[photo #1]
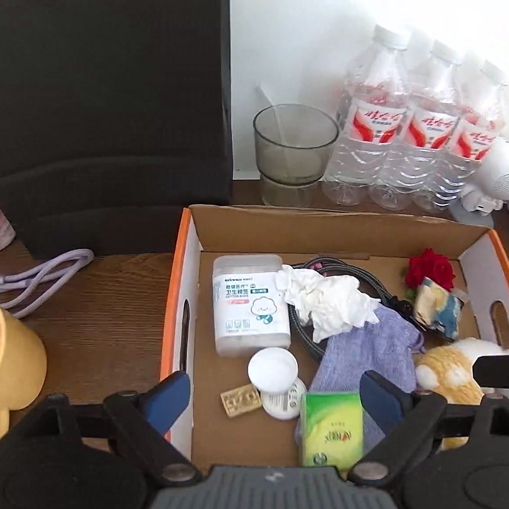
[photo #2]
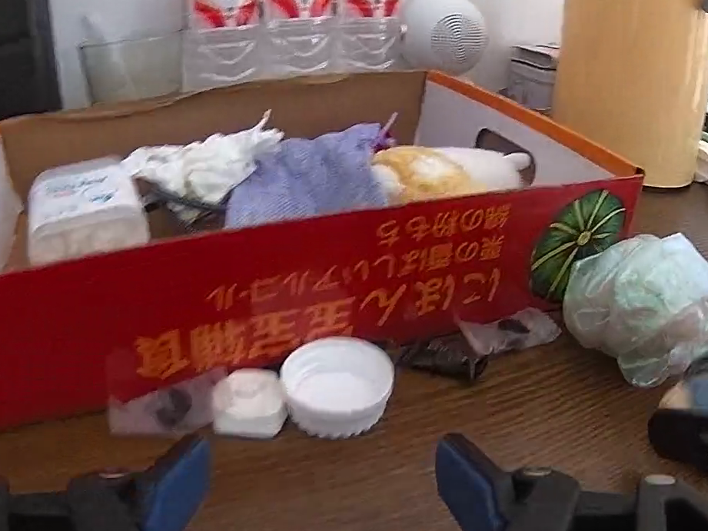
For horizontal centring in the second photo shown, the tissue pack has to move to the right.
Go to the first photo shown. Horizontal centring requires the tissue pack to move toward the left.
